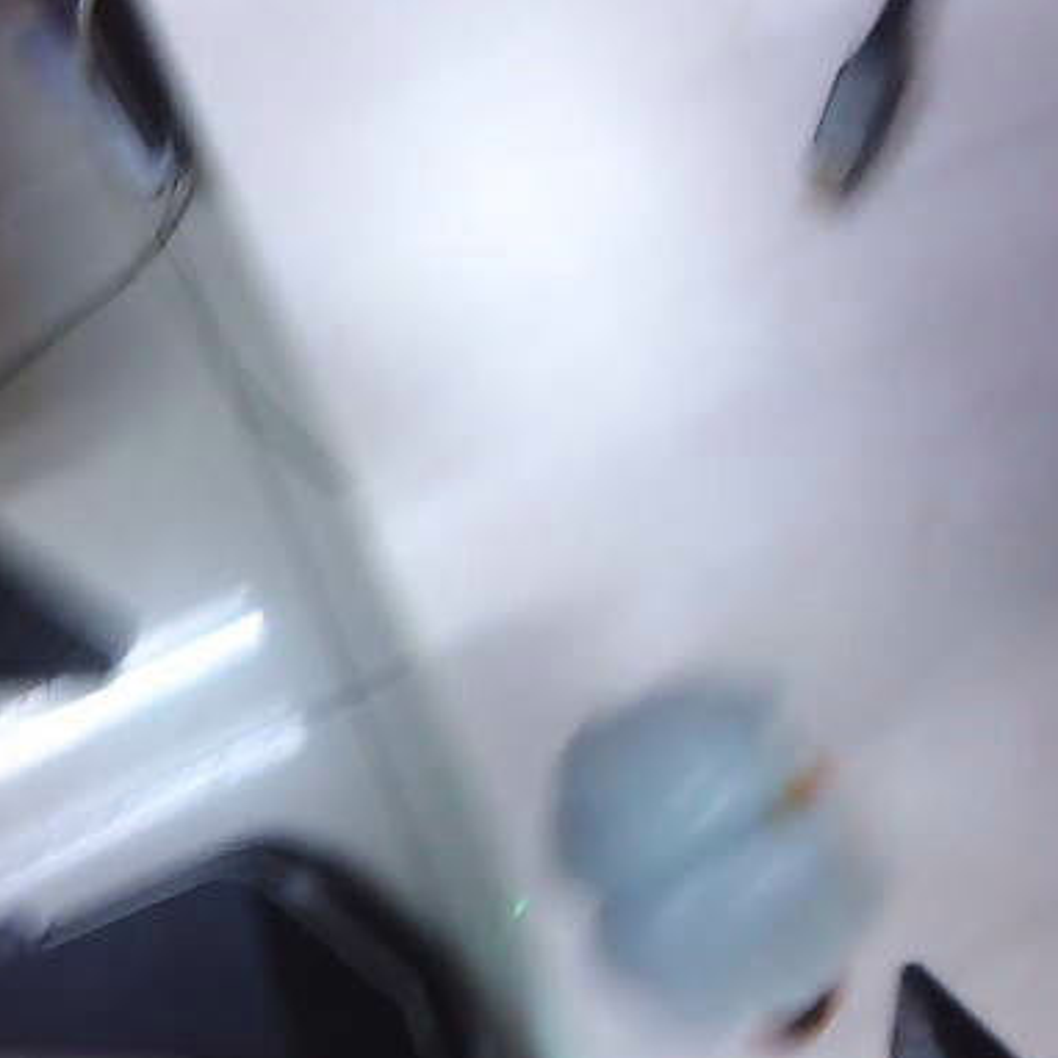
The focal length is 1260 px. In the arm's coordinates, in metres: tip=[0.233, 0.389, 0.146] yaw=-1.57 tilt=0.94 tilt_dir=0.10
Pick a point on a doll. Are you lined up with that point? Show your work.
Doll: pixel (715, 859)
Where the gripper would land, going straight down: (570, 1003)
Error right in the picture ~ 0.024 m
Error up in the picture ~ 0.015 m
Picture right, in the arm's axes = (cos(yaw), sin(yaw)) = (cos(-1.57), sin(-1.57)) = (0.001, -1.000)
Picture up, in the arm's axes = (-sin(yaw), cos(yaw)) = (1.000, 0.001)
Move = error right * picture right + error up * picture up = 0.024 * (0.001, -1.000) + 0.015 * (1.000, 0.001) = (0.015, -0.024) m
Target = tip + move = (0.233, 0.389) + (0.015, -0.024) = (0.248, 0.365) m
Distance to move = sqrt(0.015**2 + (-0.024)**2) = 0.028 m
Lined up (within 0.02 m)? 0.028 >= 0.02, so no
